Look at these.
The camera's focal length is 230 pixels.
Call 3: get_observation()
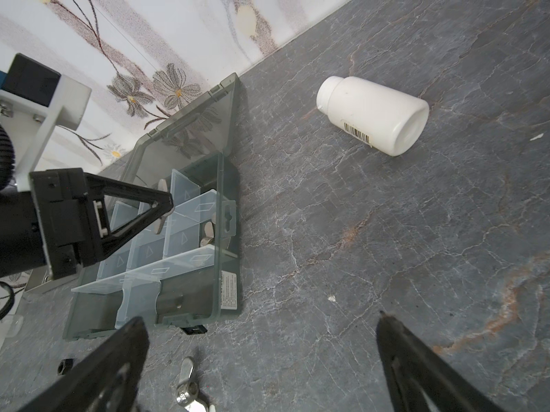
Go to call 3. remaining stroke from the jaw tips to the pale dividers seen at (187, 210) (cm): 21
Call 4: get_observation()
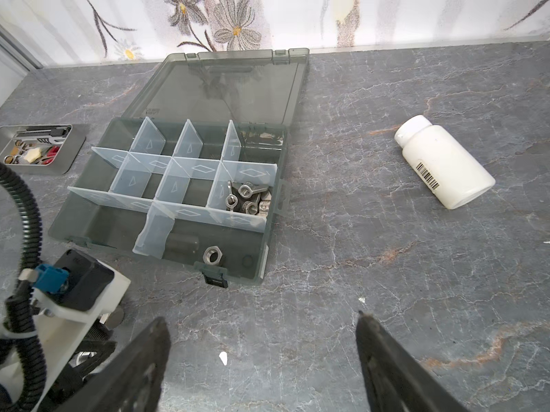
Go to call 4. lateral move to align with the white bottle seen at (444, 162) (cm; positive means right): +20
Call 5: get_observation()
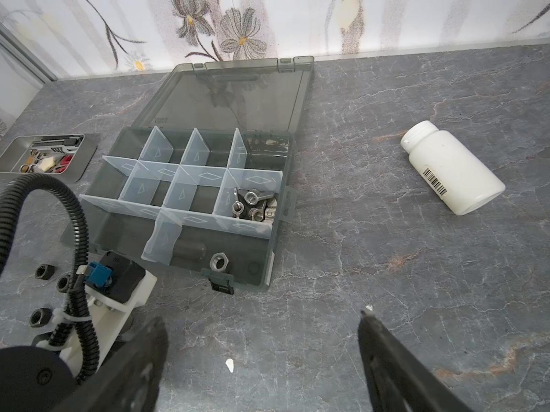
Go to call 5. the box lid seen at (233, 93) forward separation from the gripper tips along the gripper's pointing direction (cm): 42
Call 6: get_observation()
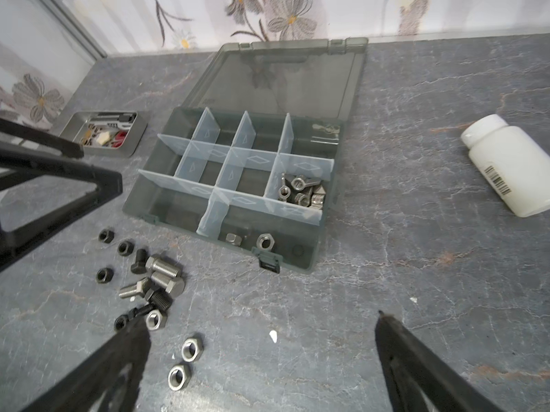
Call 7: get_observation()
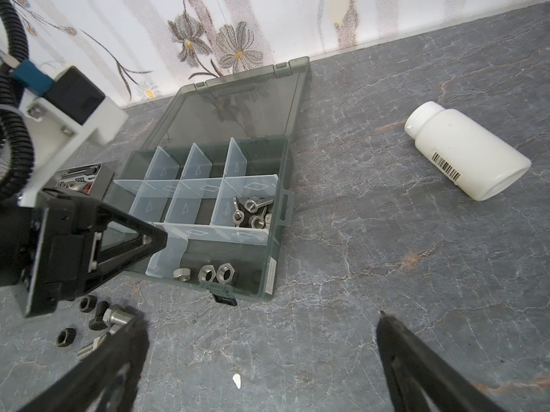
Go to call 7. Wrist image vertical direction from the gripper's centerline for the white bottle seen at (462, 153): up
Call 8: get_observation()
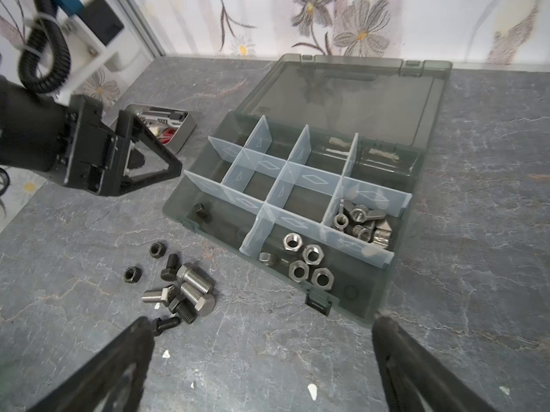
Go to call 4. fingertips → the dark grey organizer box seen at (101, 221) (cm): 36
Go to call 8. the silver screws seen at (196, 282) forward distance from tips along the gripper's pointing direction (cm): 17
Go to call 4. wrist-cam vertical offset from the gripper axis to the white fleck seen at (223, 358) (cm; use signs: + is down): +17
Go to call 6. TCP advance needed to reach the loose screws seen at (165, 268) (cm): 20
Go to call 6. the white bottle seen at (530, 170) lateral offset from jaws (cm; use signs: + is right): +27
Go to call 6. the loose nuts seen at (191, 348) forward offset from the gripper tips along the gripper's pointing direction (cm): 13
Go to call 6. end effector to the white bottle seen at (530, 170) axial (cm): 16
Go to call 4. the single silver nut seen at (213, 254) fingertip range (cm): 21
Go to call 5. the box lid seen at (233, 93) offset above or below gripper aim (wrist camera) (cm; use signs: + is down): -6
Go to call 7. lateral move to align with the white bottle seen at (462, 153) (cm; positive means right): +19
